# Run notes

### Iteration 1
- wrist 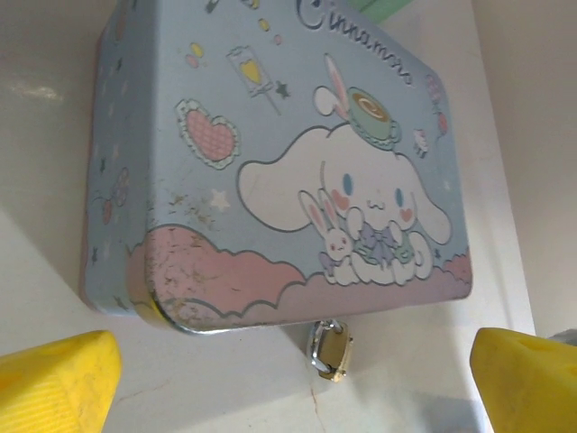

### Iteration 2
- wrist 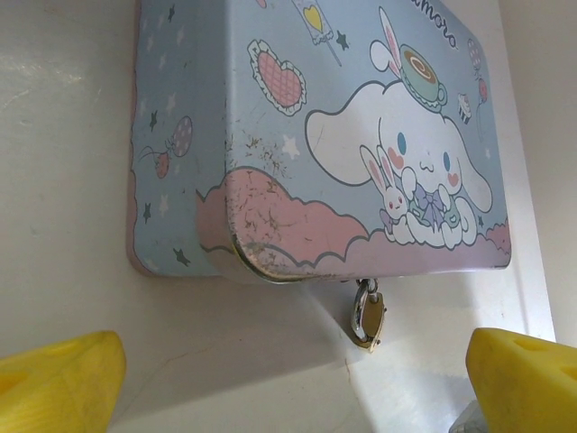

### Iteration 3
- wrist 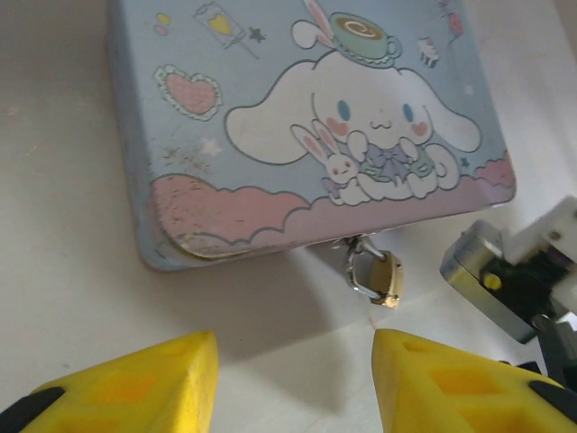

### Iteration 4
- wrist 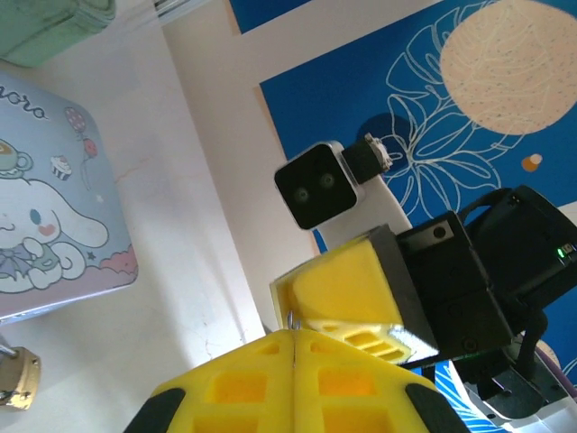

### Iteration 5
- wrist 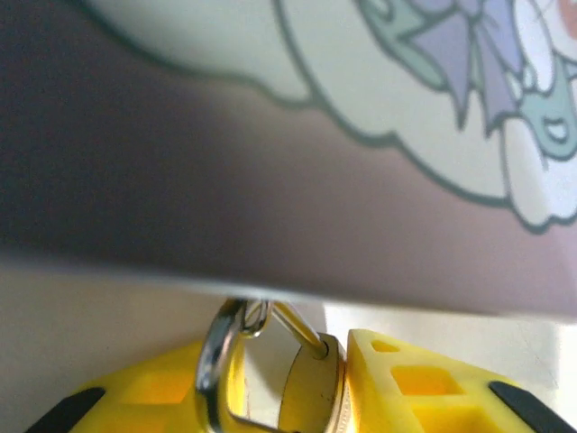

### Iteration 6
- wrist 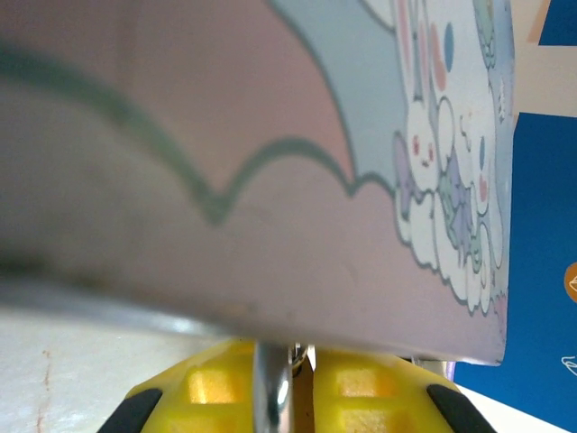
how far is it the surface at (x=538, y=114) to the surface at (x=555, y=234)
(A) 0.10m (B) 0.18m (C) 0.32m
B
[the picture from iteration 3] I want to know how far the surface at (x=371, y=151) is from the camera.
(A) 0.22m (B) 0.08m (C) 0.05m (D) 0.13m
D
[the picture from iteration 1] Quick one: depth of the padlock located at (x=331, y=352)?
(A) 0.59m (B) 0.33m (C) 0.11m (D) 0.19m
D
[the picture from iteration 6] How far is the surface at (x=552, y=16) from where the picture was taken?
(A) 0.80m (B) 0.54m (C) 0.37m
B
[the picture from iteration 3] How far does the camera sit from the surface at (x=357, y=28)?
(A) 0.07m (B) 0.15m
B
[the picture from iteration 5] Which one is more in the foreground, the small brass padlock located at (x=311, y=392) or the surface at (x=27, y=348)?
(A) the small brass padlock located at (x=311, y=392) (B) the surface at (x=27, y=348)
B
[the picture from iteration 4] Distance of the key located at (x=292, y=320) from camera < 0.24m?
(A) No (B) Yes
B
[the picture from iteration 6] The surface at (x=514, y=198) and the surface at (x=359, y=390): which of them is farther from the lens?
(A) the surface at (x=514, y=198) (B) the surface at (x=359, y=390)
A
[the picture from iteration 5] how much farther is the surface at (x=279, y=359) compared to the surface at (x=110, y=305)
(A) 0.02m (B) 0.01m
A
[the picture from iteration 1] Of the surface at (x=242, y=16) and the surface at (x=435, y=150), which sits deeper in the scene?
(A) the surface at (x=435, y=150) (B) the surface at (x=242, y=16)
A
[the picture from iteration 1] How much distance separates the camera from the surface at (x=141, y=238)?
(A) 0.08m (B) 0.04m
A
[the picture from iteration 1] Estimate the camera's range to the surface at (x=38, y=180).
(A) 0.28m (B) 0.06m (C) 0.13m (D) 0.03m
C
